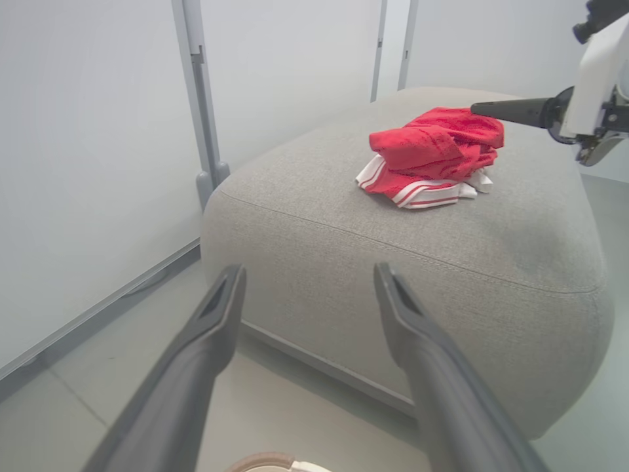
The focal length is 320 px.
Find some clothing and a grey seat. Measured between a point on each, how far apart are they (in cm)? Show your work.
Clothing: pixel (436, 151), depth ≈ 36.1 cm
Grey seat: pixel (496, 257), depth ≈ 33.9 cm
Gap in the image plane ≈ 13.3 cm
Depth gap = 36.1 − 33.9 = 2.2 cm
Distance = √(gap in the image plane² + depth gap²) = √(13.3² + 2.2²) = 13.5 cm
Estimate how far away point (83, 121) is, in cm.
51.9
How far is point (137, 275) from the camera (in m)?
0.712
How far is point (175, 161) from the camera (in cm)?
71.3
